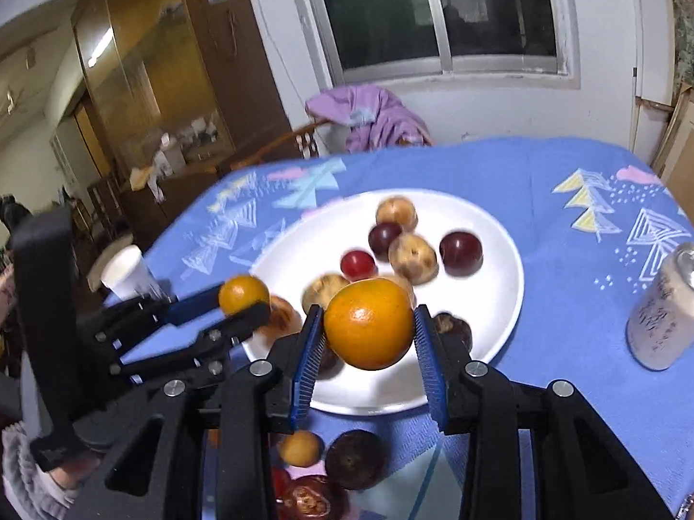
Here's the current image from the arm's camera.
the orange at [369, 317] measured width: 3 cm
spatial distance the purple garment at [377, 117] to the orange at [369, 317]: 96 cm
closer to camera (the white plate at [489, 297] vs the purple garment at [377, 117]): the white plate
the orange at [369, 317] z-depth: 11 cm
